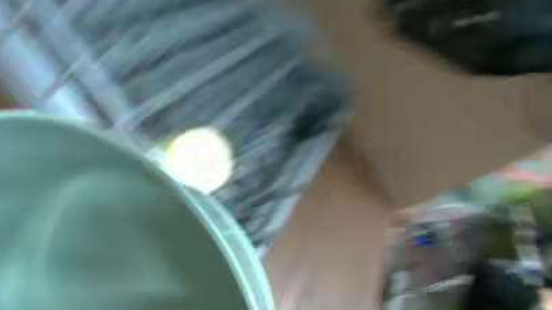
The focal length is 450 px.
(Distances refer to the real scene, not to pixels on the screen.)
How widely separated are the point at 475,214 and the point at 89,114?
8.290ft

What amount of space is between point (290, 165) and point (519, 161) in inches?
20.64

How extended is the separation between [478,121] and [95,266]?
83.0 cm

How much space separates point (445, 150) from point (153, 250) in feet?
2.756

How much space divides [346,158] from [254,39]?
325 millimetres

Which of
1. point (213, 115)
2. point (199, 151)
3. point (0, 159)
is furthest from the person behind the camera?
point (213, 115)

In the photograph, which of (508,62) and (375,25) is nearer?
(508,62)

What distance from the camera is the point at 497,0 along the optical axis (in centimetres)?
26.3

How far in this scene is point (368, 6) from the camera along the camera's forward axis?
79.7 cm

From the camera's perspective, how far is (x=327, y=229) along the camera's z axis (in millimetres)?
714

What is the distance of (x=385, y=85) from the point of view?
0.857 meters

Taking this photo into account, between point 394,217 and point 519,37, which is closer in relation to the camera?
point 519,37

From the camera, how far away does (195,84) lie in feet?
1.766

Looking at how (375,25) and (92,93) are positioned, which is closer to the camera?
(92,93)

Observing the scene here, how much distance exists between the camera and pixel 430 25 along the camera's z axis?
282mm

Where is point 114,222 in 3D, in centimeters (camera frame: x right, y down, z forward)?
(-5.0, 2.1, 13.6)

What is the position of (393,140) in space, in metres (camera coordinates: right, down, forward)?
(0.237, -0.028, 0.908)

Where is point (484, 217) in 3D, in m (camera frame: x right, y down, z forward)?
(1.165, 0.352, 2.474)

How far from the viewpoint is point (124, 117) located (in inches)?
13.79

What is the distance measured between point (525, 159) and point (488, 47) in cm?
68.1

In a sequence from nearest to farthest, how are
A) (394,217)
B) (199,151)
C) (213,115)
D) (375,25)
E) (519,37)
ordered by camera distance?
1. (519,37)
2. (199,151)
3. (213,115)
4. (375,25)
5. (394,217)

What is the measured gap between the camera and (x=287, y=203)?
47.7 centimetres

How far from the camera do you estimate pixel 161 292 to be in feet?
0.448
